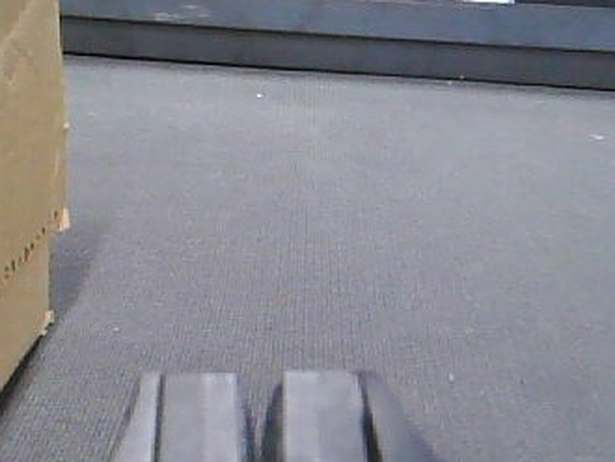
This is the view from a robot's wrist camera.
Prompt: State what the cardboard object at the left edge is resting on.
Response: The cardboard object is resting on the grey textured surface.

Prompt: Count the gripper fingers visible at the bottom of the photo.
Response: Two

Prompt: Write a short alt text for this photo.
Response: Gripper above a grey textured surface

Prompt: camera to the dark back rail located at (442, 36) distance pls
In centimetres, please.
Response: 104.2 centimeters

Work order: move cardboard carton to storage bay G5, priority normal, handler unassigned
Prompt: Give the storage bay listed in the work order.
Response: G5

